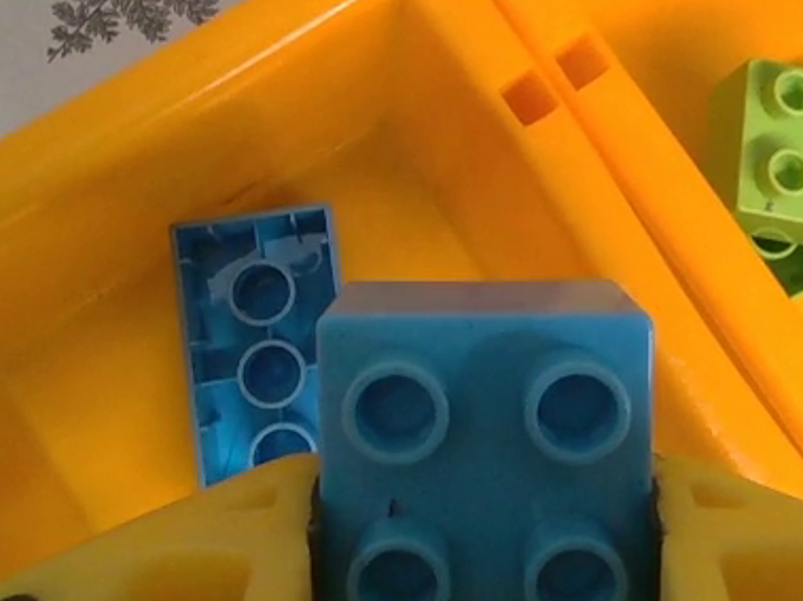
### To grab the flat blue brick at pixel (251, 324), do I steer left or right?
Left.

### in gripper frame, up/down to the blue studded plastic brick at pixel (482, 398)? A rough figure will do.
24 millimetres up.

